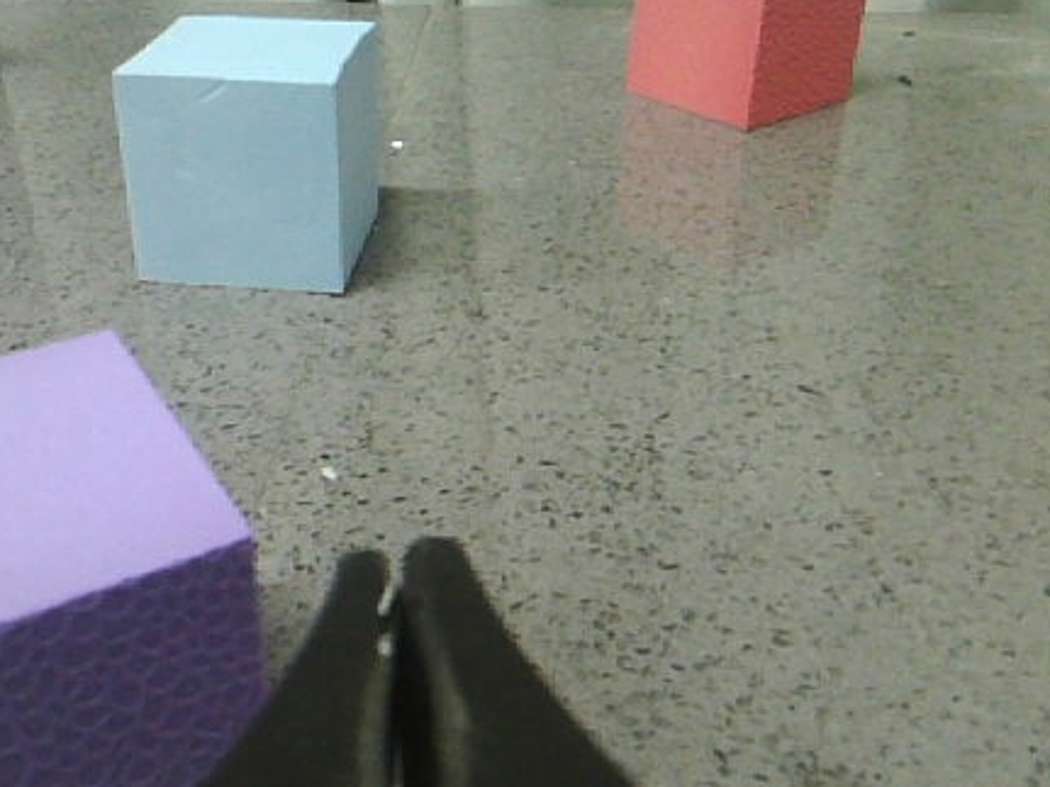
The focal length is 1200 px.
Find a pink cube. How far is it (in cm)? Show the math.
Pixel: (749, 6)
Edges: (636, 8), (859, 43)
Apparent size = sqrt((859 - 636)^2 + (43 - 8)^2) = 226 px
Physical size ≈ 8.5 cm
Depth = focal length * physical size / apparent size = 1200 * 8.5 / 226 = 45.1 cm
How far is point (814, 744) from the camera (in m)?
0.195
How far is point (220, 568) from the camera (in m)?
0.147
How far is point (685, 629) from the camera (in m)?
0.218
